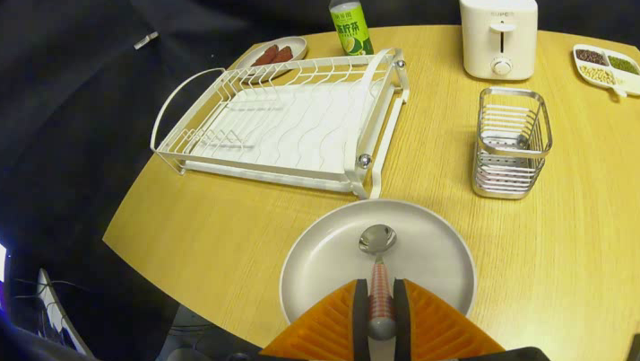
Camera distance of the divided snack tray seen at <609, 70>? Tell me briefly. The depth is 11.6 inches.
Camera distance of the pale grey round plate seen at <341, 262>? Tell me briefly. The depth is 12.6 inches.
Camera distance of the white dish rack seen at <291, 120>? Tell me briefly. The depth is 19.9 inches.
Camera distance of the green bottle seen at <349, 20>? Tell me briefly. The depth is 18.4 inches.
